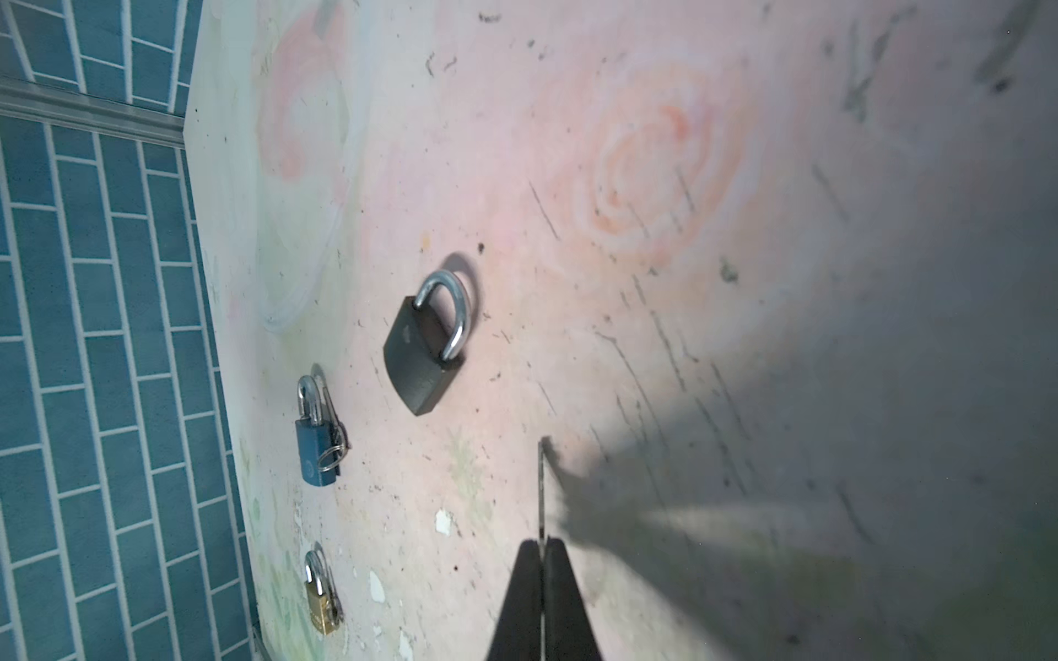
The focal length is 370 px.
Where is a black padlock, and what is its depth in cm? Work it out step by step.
Position in the image: (420, 352)
Edge pixels: (403, 400), (456, 276)
Size in the image = sqrt((456 - 403)**2 + (400 - 276)**2) = 135 px
Real size ~ 4.9 cm
Depth = focal length * real size / size in the image = 370 * 4.9 / 135 = 13.4 cm
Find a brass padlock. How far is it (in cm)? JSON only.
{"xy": [325, 607], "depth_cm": 26.8}
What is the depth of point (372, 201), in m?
0.165
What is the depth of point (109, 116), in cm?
51.2
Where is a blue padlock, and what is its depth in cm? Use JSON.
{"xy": [321, 434], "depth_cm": 22.4}
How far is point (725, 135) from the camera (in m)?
0.069
